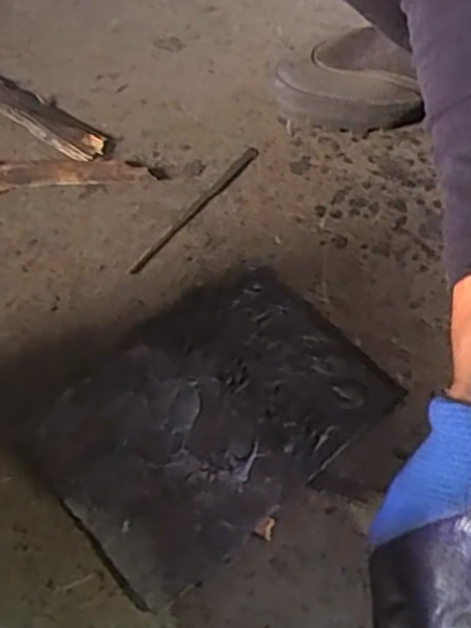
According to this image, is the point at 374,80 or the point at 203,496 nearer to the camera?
the point at 203,496

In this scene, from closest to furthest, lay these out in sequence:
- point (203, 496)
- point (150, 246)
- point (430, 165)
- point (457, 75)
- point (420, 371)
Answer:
point (457, 75)
point (203, 496)
point (420, 371)
point (150, 246)
point (430, 165)

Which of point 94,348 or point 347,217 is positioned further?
point 347,217

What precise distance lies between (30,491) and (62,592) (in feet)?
0.190

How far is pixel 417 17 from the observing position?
0.344 metres

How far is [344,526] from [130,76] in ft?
1.368

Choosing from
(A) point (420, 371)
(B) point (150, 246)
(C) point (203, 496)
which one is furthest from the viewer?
(B) point (150, 246)

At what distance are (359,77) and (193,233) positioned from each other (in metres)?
0.182

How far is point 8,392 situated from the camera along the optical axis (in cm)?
45.2

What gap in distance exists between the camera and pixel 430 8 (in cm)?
33.3

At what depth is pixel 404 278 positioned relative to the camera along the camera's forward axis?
1.679ft

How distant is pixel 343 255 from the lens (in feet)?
1.720

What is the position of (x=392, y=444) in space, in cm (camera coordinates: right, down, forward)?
(9.3, 7.7, 44.1)

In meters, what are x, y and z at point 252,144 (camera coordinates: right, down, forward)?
(0.014, -0.136, 0.584)

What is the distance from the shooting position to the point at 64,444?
0.434 meters

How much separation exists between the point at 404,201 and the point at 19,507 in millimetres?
343

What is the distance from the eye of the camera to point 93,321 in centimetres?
48.4

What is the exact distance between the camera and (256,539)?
15.95 inches

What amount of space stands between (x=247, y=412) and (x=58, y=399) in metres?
0.114

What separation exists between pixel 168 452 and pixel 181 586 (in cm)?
7.5

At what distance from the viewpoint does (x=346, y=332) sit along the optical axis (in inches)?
19.16

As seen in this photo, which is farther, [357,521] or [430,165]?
[430,165]

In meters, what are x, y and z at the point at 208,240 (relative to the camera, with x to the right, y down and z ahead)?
(-0.019, -0.053, 0.527)
